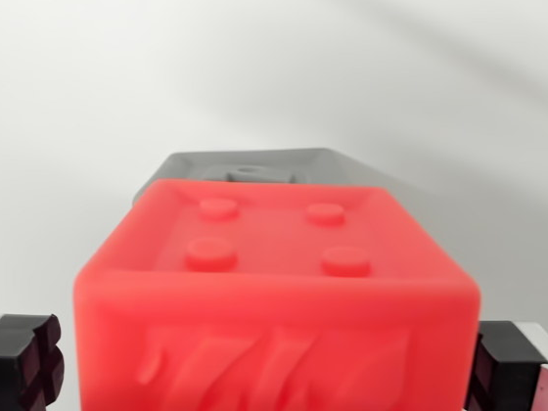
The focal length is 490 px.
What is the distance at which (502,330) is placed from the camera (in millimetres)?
102

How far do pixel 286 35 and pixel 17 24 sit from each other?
0.269 ft

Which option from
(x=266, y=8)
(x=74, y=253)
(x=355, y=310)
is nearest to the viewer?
(x=355, y=310)

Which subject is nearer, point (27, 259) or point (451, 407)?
point (451, 407)

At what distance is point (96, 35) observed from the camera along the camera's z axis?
15.2cm

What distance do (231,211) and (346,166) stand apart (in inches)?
3.29

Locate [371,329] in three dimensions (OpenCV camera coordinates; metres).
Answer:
(0.013, 0.017, 0.069)

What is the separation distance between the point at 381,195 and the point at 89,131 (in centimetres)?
10.2

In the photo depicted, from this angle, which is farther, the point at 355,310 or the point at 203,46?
the point at 203,46

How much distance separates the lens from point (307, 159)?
16.1 cm

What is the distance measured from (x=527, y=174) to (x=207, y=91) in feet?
0.359

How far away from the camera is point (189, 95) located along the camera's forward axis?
0.517 ft

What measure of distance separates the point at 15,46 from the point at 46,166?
0.125 feet

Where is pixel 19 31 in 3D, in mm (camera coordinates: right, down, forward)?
(-78, -53, 151)

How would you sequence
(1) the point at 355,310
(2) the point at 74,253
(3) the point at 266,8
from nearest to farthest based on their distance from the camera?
(1) the point at 355,310 < (3) the point at 266,8 < (2) the point at 74,253

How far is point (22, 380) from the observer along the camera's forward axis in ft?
0.293

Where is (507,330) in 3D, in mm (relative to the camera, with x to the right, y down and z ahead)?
(47, 25, 102)

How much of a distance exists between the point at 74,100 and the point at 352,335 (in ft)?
0.416

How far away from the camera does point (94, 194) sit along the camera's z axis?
167 mm

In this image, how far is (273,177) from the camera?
136 mm

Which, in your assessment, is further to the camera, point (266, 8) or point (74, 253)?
point (74, 253)

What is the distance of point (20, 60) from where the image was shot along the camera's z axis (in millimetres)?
154

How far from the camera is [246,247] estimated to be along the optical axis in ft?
0.257
